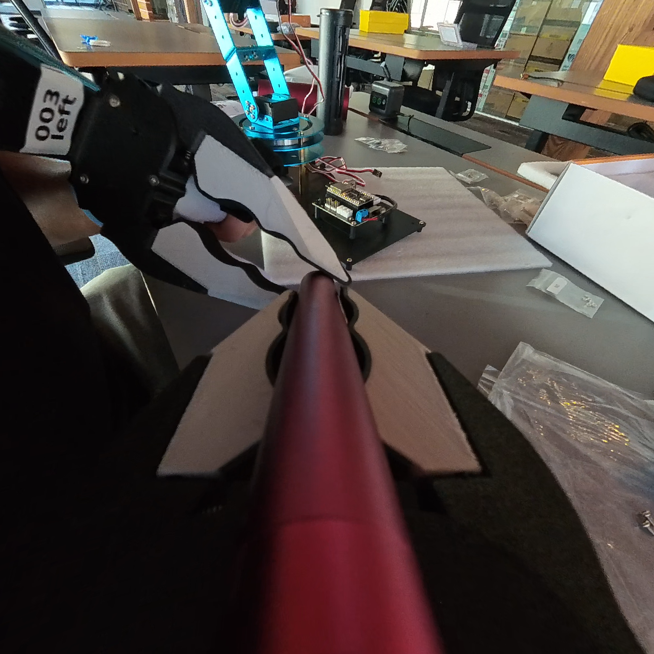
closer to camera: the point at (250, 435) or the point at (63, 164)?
the point at (250, 435)
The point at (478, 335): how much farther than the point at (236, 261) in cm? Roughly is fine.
9 centimeters
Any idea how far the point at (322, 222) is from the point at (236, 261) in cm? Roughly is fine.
21 centimeters
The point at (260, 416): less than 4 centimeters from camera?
no
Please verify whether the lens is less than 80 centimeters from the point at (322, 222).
yes
